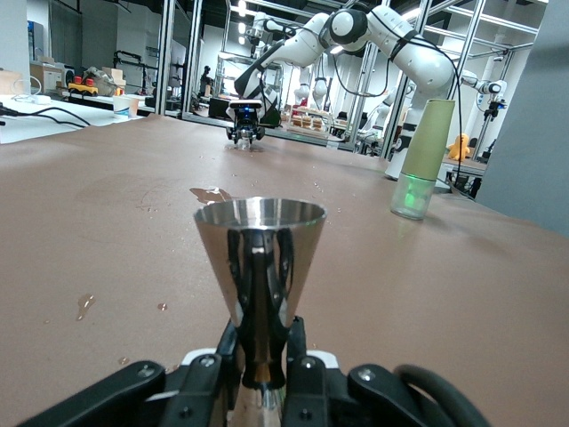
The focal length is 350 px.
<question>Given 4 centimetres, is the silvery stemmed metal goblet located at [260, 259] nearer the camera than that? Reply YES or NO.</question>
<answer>NO</answer>
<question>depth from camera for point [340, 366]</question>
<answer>It's roughly 24.5 centimetres from the lens.</answer>
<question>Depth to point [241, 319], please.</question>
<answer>Roughly 12.2 centimetres from the viewpoint.</answer>
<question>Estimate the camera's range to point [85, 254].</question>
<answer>32.0 centimetres, roughly.</answer>
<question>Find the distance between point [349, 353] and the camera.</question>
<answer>Around 26.0 centimetres.</answer>
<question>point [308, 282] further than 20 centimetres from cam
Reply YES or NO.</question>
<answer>YES</answer>
